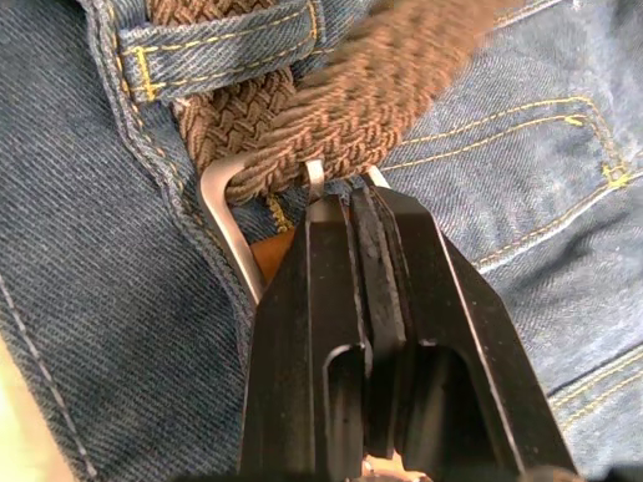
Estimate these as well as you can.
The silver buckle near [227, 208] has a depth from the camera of 4.0in.
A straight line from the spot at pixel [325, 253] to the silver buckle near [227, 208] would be 1.3in long.
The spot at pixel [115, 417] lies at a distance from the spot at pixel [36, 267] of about 1.3in.
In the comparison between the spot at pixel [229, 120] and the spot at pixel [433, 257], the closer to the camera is the spot at pixel [433, 257].
